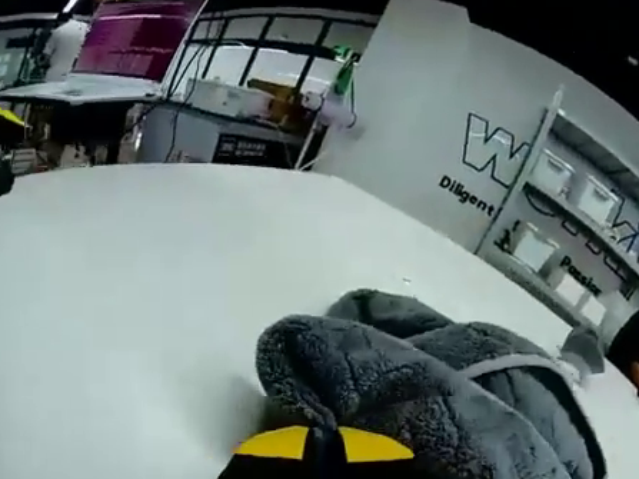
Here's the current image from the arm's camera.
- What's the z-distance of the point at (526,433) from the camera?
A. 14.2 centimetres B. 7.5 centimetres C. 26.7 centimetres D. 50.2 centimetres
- B.
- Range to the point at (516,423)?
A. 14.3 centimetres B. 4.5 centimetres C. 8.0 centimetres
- C.
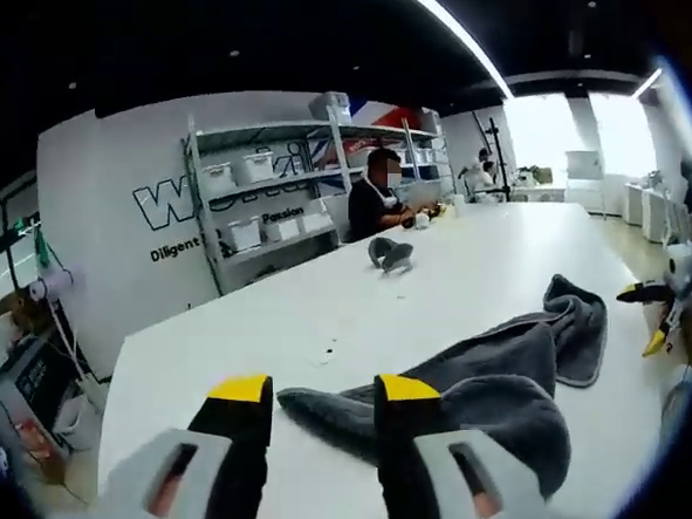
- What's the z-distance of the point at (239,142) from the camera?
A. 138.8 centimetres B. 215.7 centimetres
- B.
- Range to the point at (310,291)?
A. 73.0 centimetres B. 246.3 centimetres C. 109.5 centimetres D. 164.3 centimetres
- A.
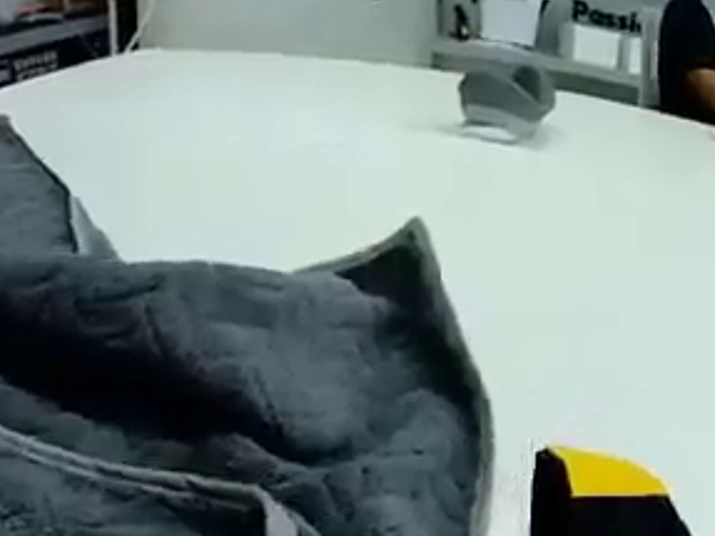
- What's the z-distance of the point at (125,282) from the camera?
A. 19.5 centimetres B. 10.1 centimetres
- A.
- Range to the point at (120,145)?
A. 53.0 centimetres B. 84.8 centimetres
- A.
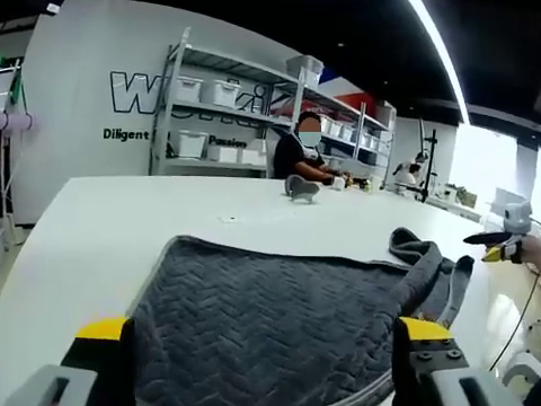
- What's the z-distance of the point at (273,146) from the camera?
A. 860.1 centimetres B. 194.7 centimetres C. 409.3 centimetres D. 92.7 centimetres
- B.
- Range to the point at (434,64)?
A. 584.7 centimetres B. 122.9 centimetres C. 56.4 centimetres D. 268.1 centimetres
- D.
